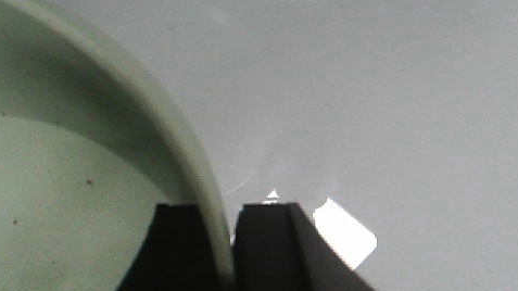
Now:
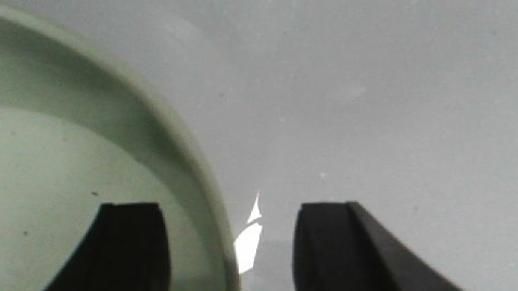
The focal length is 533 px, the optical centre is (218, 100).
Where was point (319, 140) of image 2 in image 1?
[248, 61]
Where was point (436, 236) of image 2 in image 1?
[342, 129]
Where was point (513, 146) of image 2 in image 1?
[392, 53]
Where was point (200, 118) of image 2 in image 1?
[157, 52]
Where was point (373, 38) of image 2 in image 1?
out of view
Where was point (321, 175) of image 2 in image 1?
[252, 89]
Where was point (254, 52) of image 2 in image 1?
out of view
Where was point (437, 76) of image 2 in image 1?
[330, 4]
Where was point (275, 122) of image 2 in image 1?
[214, 50]
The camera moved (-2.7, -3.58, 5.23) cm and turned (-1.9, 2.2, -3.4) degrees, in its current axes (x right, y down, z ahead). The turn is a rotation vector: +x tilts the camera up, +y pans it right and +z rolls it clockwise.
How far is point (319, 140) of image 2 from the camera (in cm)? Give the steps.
In image 1: (248, 61)
Lens distortion: small
Without the rotation = (248, 61) rotated by (1.9, -2.2, 3.4) degrees = (230, 45)
Disparity in y = 45 - 140 = -95 px
Pixels from centre = 45 - 100 = -55 px
Depth = (focal length * move down - pixels from centre * move ahead) / disparity = (533 * (-3.58) - (-55) * 5.23) / (-95) = (-1908.14 - (-287.65)) / (-95) = -1620.49 / (-95) = 17.1 cm
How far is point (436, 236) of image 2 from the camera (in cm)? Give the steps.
In image 1: (342, 129)
Lens distortion: small
Without the rotation = (342, 129) rotated by (1.9, -2.2, 3.4) degrees = (319, 118)
Disparity in y = 118 - 236 = -118 px
Pixels from centre = 118 - 100 = 18 px
Depth = (focal length * move down - pixels from centre * move ahead) / disparity = (533 * (-3.58) - 18 * 5.23) / (-118) = (-1908.14 - 94.14) / (-118) = -2002.28 / (-118) = 17.0 cm
